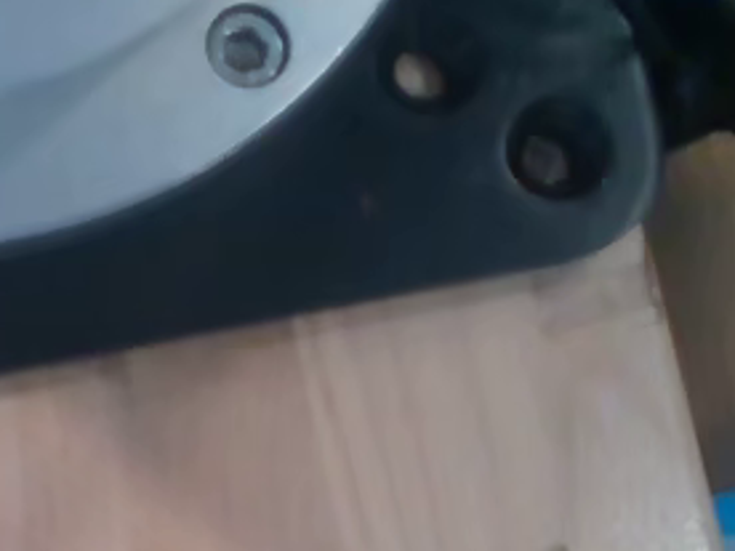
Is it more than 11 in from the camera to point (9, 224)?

nope

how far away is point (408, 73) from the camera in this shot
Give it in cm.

Close to 17.3 cm.

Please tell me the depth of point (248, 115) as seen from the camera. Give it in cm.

It's 16.5 cm away.

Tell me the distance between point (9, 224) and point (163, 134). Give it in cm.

I'd say 1.8 cm.

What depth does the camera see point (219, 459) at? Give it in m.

About 0.183 m from the camera.

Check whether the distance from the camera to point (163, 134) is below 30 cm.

yep

